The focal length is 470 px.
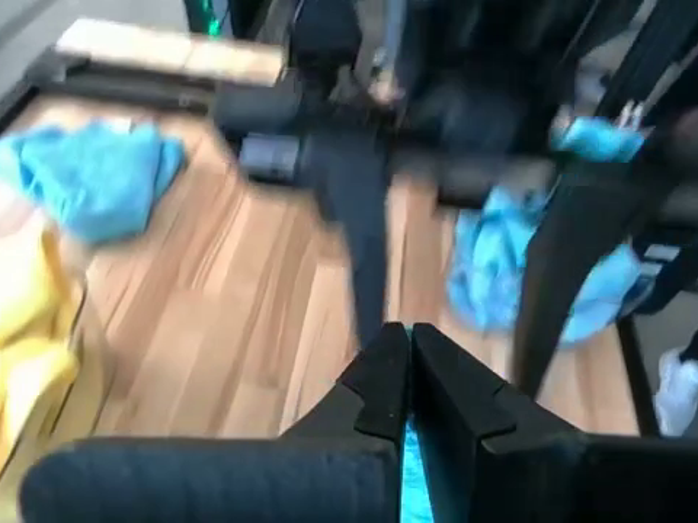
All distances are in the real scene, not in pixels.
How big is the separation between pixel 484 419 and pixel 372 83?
0.666 m

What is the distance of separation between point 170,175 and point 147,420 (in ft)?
0.924

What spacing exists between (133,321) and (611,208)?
42.3 cm

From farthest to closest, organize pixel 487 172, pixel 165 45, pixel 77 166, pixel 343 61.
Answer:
pixel 165 45, pixel 343 61, pixel 77 166, pixel 487 172

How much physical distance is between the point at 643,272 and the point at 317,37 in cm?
42.1

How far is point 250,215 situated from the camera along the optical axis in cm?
53.6

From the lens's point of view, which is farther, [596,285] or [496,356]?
[496,356]

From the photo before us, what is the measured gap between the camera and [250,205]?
0.545 meters

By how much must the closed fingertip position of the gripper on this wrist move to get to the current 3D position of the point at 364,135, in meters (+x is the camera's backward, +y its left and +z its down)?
(-0.043, 0.010, -0.060)

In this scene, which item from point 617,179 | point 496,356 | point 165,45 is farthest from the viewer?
point 165,45

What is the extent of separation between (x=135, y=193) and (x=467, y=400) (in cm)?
50.8

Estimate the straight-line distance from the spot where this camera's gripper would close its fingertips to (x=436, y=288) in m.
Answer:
0.391

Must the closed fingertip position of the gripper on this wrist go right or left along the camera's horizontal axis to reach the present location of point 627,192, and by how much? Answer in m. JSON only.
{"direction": "right", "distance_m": 0.068}

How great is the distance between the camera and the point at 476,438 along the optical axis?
6.0 cm

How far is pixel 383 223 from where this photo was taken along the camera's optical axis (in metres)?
0.152

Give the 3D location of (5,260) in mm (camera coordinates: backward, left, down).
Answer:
(-319, 228, 0)

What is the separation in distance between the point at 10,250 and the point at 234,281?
7.70 inches

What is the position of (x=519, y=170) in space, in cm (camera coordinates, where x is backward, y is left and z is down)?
(-15.8, -5.8, -3.1)

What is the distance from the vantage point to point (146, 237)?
1.663 ft

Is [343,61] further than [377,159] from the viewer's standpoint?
Yes

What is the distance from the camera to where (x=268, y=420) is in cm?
39.9

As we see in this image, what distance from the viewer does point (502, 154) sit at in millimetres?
156

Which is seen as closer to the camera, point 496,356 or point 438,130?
point 438,130

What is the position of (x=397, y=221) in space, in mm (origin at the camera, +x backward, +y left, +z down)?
(-547, -57, -46)

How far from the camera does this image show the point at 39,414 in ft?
0.959

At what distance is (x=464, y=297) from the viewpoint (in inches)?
17.72

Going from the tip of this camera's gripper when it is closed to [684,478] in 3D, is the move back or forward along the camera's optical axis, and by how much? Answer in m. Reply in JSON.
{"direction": "back", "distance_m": 0.074}
